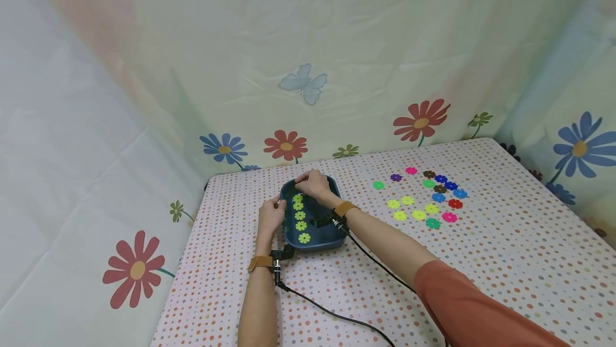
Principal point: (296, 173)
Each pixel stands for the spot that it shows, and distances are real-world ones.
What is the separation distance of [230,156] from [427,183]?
644 millimetres

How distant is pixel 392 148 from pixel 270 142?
42.6 cm

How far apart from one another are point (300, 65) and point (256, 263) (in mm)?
517

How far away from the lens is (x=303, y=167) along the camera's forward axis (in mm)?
836

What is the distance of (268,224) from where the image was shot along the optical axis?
1.816 ft

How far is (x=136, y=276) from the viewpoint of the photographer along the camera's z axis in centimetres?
51.6

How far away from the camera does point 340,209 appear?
1.609 feet

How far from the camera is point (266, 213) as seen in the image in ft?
1.915

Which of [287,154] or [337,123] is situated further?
[287,154]

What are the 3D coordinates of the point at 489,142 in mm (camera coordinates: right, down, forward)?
(632, -114, 747)

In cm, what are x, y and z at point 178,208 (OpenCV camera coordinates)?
(-36.0, 11.5, 70.2)

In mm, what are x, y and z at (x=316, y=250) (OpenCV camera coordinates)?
(55, 220, 592)

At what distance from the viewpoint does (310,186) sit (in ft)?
1.880

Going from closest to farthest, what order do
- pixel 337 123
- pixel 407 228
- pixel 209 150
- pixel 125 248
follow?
pixel 125 248 → pixel 407 228 → pixel 337 123 → pixel 209 150

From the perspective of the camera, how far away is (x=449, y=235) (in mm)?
555

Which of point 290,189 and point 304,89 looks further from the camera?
point 290,189

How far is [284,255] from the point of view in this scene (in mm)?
539

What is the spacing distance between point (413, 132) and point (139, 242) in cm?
84.2

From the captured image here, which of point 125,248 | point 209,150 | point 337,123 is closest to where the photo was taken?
point 125,248

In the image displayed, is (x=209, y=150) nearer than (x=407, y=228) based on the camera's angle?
No

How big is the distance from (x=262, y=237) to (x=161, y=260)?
299 mm

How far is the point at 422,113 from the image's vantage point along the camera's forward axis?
0.678m

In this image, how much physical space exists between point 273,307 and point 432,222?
44.2cm
